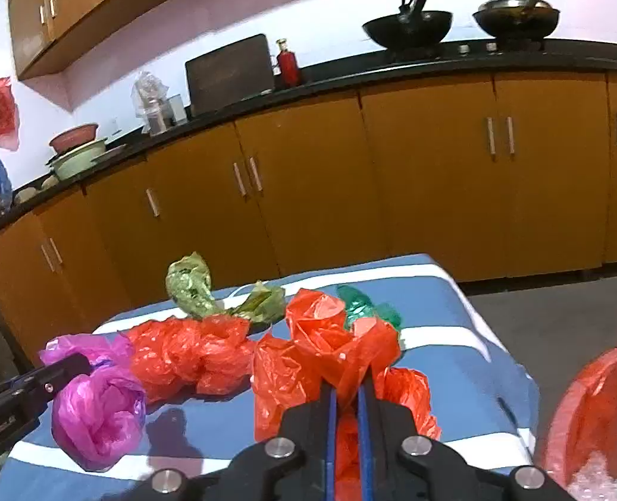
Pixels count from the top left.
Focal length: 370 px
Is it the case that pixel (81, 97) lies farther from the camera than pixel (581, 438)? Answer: Yes
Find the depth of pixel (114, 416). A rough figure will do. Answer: Around 0.18 metres
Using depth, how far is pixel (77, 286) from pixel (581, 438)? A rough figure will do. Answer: Around 1.53 metres
